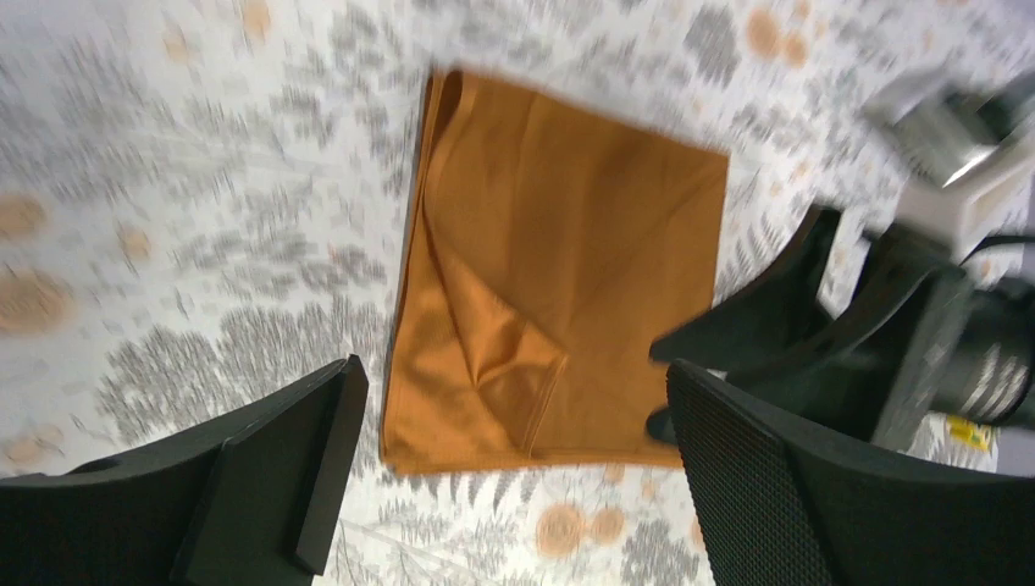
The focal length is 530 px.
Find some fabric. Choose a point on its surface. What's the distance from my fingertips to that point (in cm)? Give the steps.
Where the fingertips would meet: pixel (512, 364), depth ≈ 14.9 cm
Fabric: pixel (554, 269), depth ≈ 35.4 cm
Ahead = object depth − fingertip depth = 35.4 − 14.9 = 20.5 cm
Right of the fingertips ≈ 2.6 cm
Down from the fingertips ≈ -3.9 cm
Distance = √(ahead² + right² + down²) = √(20.5² + 2.6² + (-3.9)²) = 21.0 cm
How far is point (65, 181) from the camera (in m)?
0.24
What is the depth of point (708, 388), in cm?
11.7
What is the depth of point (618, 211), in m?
0.38
